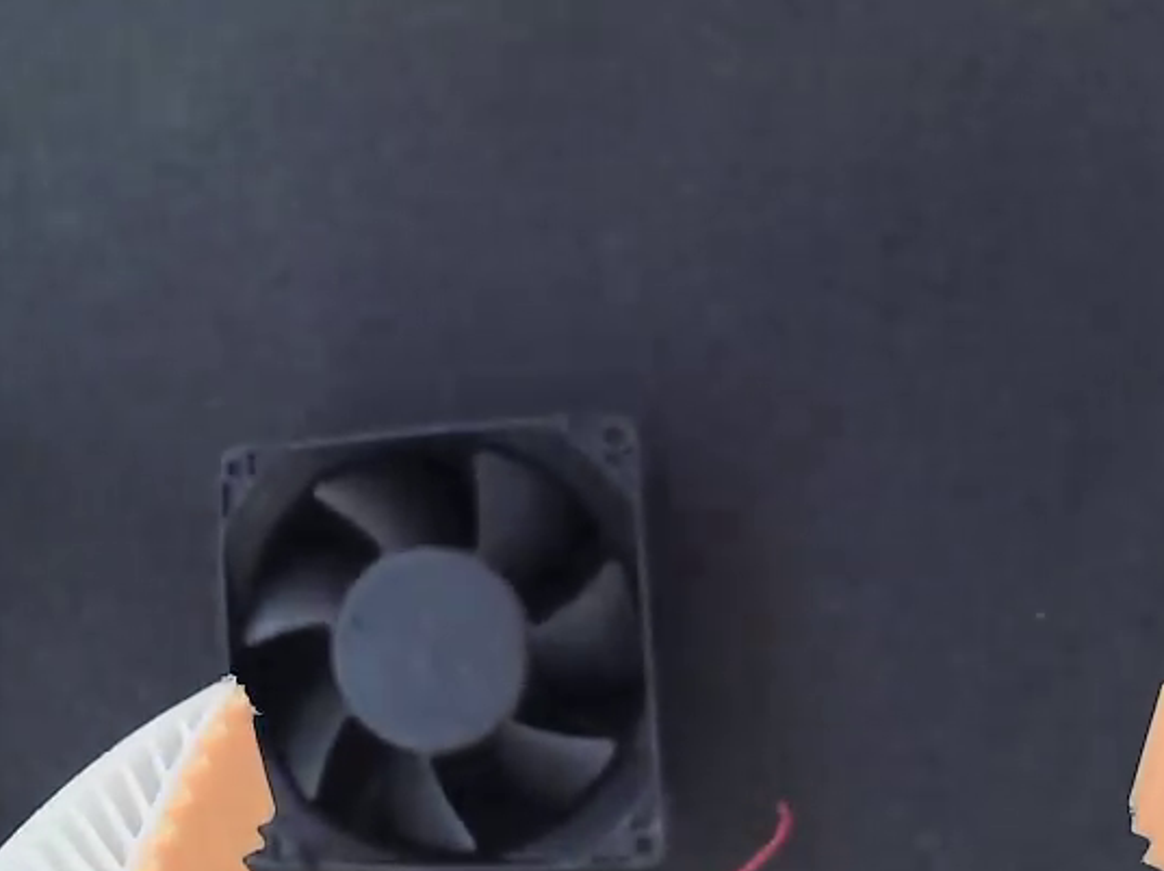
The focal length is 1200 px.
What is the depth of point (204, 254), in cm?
27.9
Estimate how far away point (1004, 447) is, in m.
0.266
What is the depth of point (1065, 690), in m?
0.260
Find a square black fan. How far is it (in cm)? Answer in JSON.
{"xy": [436, 642], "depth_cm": 23.7}
